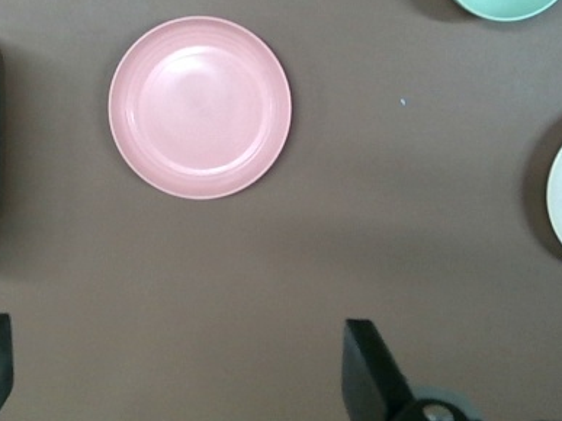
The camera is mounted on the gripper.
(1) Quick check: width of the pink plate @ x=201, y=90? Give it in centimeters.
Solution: 20.0 cm.
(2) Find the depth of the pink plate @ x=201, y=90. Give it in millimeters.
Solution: 626 mm.
